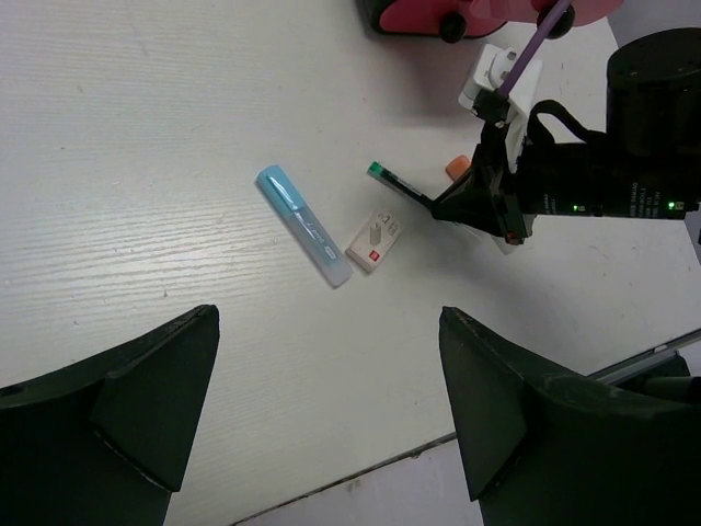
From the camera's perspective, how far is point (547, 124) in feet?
1.848

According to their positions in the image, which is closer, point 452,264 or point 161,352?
point 161,352

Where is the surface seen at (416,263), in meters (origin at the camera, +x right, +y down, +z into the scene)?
(0.073, -0.004, 0.423)

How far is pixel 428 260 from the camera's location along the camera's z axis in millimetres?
430

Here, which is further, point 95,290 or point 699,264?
point 699,264

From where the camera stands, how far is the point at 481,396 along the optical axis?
0.338ft

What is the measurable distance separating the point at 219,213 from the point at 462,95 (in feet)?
0.680

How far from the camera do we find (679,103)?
0.802 ft

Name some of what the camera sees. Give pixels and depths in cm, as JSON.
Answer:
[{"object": "light blue marker", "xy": [303, 225], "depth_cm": 36.9}]

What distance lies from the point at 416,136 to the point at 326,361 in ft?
0.850

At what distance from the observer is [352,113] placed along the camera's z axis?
1.426 ft

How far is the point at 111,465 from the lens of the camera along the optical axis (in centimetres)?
8.3

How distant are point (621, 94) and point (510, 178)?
0.087 m

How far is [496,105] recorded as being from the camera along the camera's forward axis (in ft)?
0.948

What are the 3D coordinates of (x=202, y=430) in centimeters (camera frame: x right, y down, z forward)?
(-10.2, 11.9, 31.2)

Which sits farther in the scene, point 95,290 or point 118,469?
point 95,290

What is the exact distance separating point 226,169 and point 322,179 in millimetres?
88

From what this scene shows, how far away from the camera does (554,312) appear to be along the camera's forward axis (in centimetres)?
48.7
